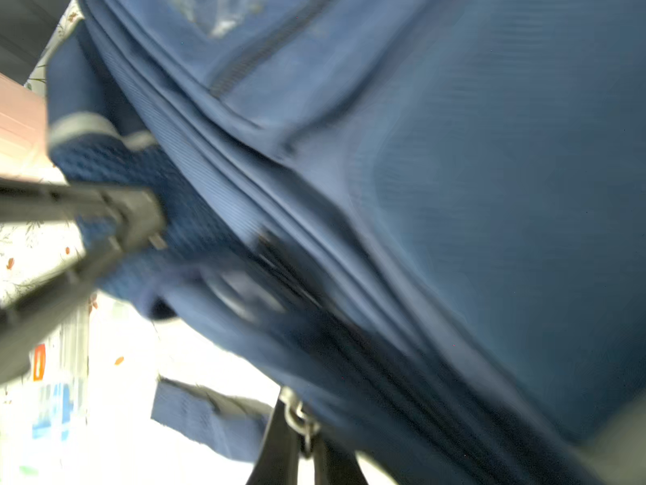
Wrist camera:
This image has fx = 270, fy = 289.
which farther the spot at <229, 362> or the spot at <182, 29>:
spot at <229, 362>
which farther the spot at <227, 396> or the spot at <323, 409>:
spot at <227, 396>
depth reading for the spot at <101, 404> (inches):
7.8
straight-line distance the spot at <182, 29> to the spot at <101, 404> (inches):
9.5
